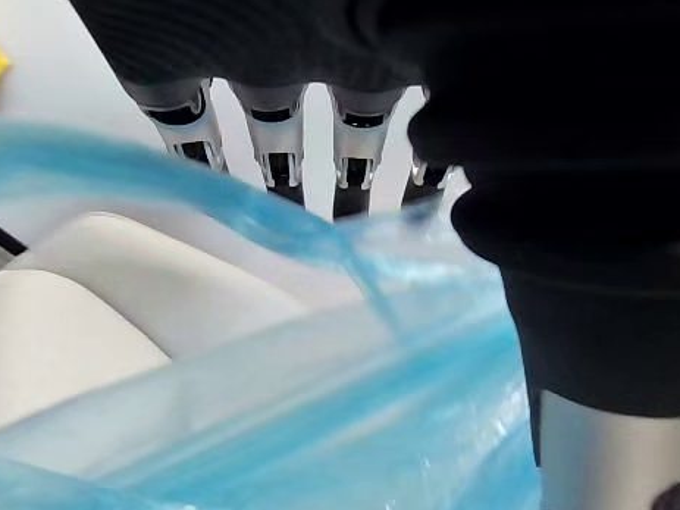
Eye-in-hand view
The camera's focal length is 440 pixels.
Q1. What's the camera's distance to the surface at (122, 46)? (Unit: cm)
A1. 8.9 centimeters

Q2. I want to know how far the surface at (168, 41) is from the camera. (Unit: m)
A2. 0.085 meters

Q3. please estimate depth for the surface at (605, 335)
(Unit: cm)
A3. 6.1 centimeters

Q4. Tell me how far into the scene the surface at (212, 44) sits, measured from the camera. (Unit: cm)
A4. 8.4 centimeters

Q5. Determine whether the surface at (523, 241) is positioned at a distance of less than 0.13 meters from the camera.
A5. yes

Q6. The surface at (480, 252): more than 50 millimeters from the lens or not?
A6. yes

